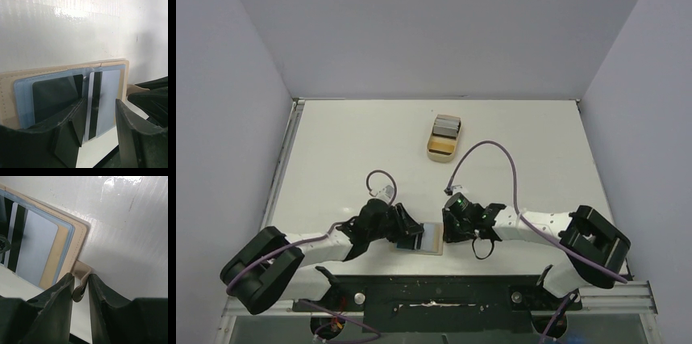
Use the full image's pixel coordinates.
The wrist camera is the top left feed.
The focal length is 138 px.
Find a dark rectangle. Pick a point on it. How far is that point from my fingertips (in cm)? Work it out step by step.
Where the fingertips would meet: pixel (99, 100), depth ~ 15.0 cm
Dark rectangle: pixel (55, 95), depth ~ 12.8 cm
Ahead = object depth - fingertip depth = 12.8 - 15.0 = -2.2 cm
Right of the fingertips ~ -4.1 cm
Down from the fingertips ~ -0.6 cm
Total distance = sqrt(ahead**2 + right**2 + down**2) = sqrt((-2.2)**2 + (-4.1)**2 + (-0.6)**2) = 4.7 cm
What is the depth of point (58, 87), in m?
0.128
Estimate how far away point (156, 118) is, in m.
0.199
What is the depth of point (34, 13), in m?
0.100
